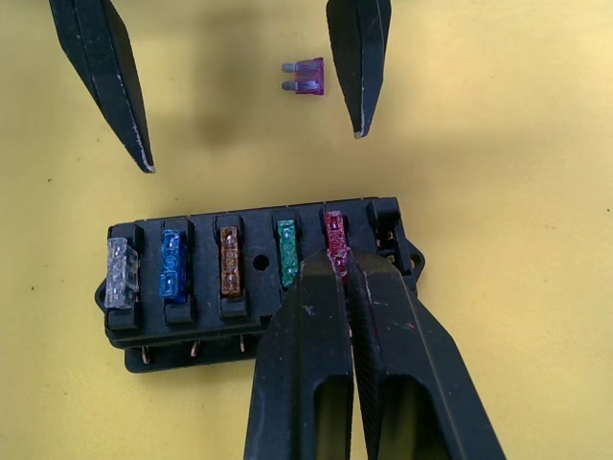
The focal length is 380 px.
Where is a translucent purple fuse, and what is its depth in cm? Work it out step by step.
Location: (308, 77)
Endpoints: (303, 60), (303, 94)
Size in pixels = 94 − 60 = 34 px
Physical size ≈ 1.5 cm
Depth = focal length × physical size ÷ size in pixels = 380 × 1.5 ÷ 34 = 16.8 cm
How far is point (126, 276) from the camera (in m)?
0.106
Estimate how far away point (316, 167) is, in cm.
15.9
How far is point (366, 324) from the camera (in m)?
0.067
